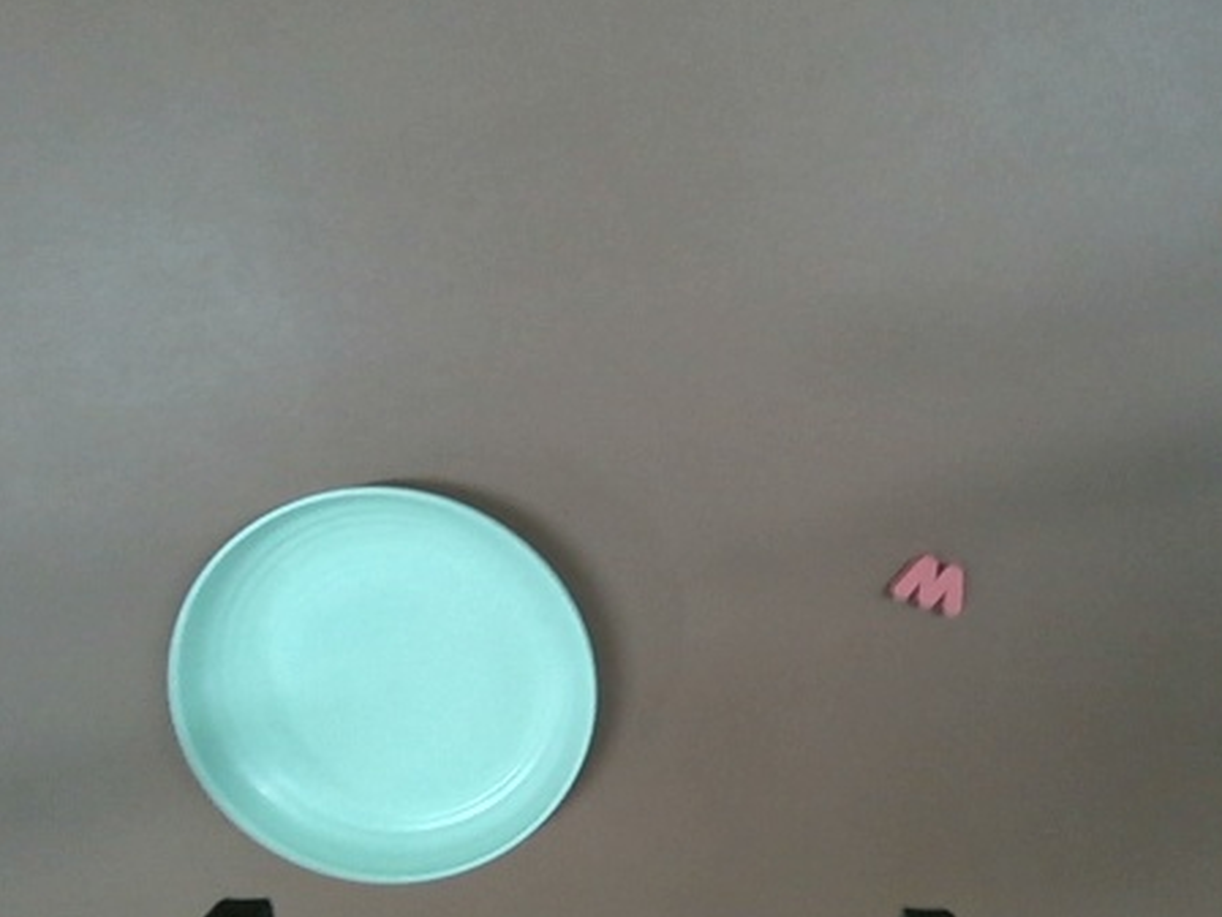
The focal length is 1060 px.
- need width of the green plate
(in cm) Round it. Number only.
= 20
